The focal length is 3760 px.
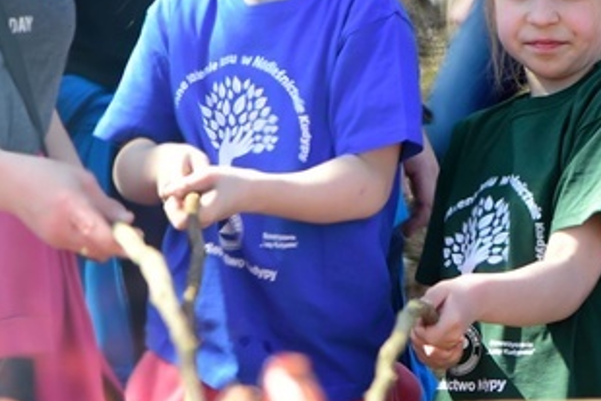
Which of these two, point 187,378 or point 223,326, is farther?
point 223,326

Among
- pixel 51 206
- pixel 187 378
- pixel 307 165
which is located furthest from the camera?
pixel 307 165

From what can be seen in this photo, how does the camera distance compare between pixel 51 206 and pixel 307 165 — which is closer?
pixel 51 206

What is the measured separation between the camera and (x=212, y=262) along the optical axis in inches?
223

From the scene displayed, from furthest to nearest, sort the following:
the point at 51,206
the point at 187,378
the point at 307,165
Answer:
the point at 307,165
the point at 51,206
the point at 187,378

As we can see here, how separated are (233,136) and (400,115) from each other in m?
0.31

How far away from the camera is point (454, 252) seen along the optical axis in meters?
5.57

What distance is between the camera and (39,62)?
5.25m

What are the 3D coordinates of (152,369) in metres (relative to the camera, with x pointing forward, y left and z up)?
(5.83, 0.23, -0.26)

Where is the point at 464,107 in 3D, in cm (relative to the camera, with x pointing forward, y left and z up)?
(736, -32, 18)

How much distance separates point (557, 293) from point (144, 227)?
1.31 metres

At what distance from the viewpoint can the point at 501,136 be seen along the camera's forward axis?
560cm

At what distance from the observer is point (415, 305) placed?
4.33m

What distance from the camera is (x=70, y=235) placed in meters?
4.41

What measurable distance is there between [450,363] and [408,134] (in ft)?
1.30

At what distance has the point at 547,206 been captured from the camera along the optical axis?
5.42m

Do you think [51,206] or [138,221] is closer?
[51,206]

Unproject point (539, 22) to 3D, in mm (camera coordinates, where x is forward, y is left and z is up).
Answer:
(5474, -349, 260)

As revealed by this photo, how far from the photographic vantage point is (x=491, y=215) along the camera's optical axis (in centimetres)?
551

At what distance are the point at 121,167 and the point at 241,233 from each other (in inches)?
9.3

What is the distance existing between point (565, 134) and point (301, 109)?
15.6 inches

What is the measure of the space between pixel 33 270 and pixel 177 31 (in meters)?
0.80

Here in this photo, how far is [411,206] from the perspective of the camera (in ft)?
20.1
